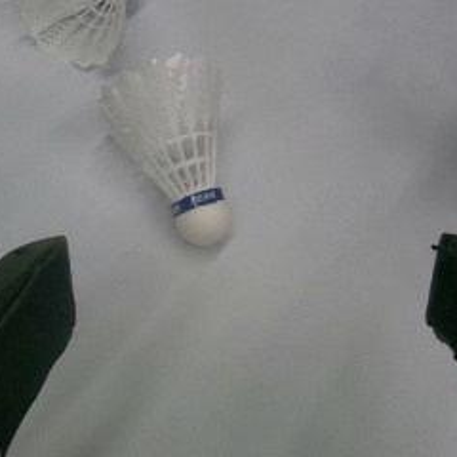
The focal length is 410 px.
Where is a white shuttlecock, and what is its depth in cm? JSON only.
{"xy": [77, 27], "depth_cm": 24.3}
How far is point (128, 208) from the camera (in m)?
0.20
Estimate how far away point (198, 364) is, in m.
0.18
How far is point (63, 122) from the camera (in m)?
0.22
